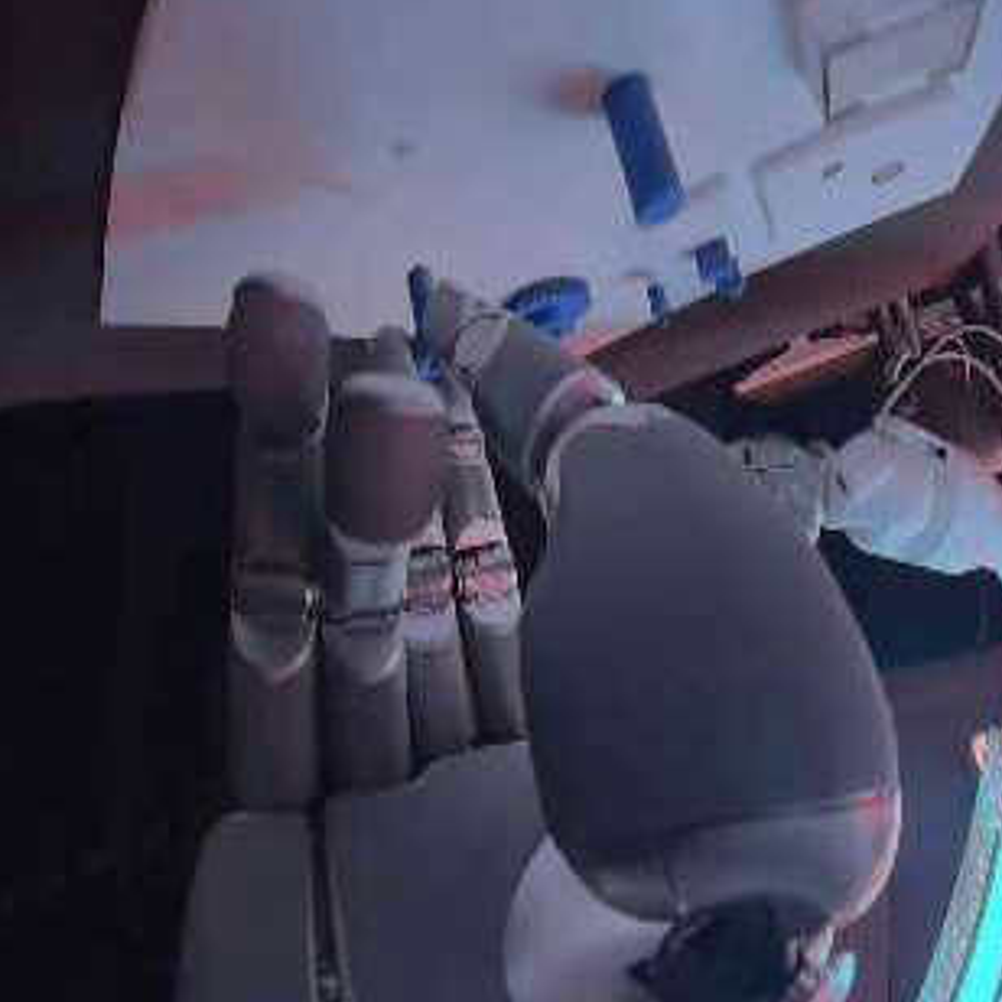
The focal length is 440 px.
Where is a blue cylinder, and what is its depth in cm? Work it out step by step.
Location: (649, 167)
Opposite edges: (622, 79), (664, 219)
Apparent span = √((664 - 622)² + (219 - 79)²) = 146 px
True span ≈ 4.1 cm
Depth = focal length × true span / apparent span = 440 × 4.1 / 146 = 12.4 cm
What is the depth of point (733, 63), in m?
0.122
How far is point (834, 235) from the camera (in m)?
0.291
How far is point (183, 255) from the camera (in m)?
0.127
